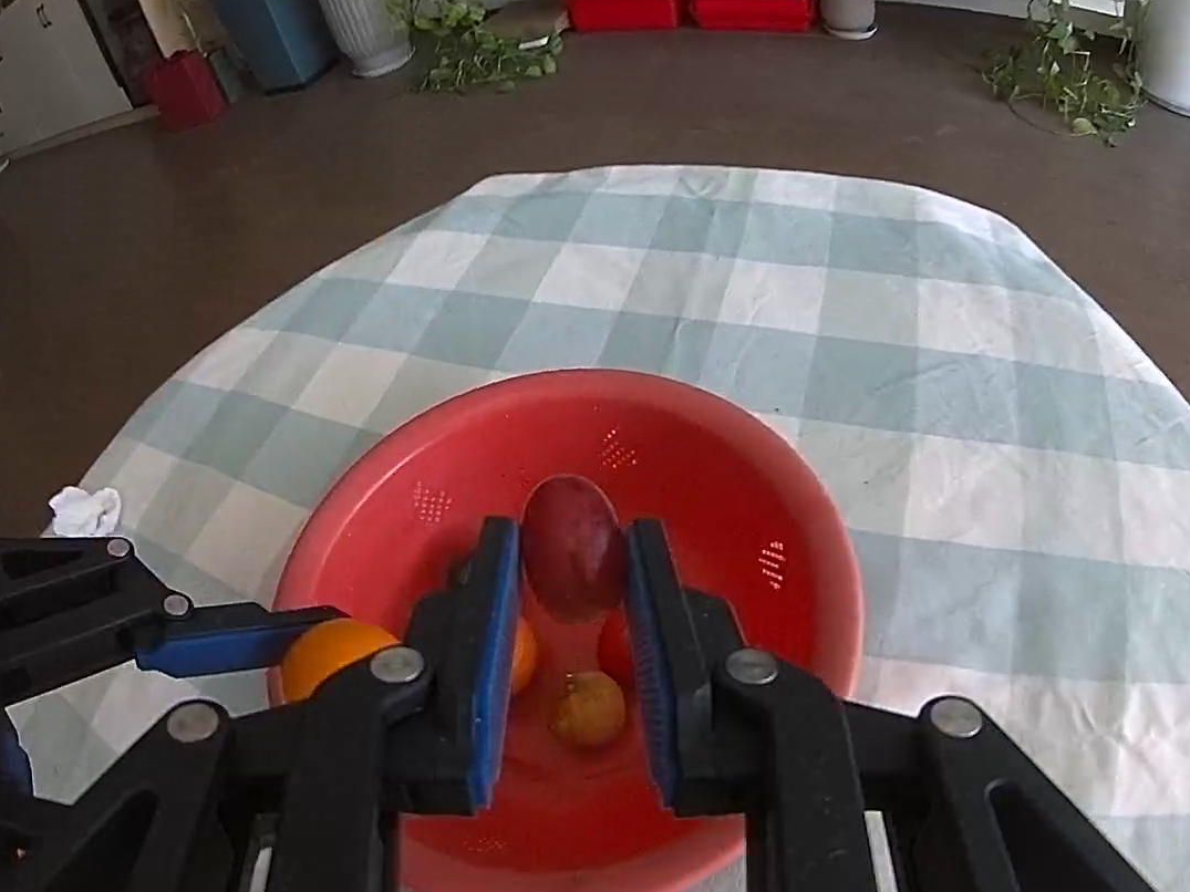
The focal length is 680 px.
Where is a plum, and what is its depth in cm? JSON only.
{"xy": [575, 545], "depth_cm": 11.4}
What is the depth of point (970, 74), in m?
1.417
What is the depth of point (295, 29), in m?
2.100
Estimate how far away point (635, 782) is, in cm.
19.7
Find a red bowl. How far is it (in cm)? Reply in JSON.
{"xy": [575, 835], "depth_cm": 17.7}
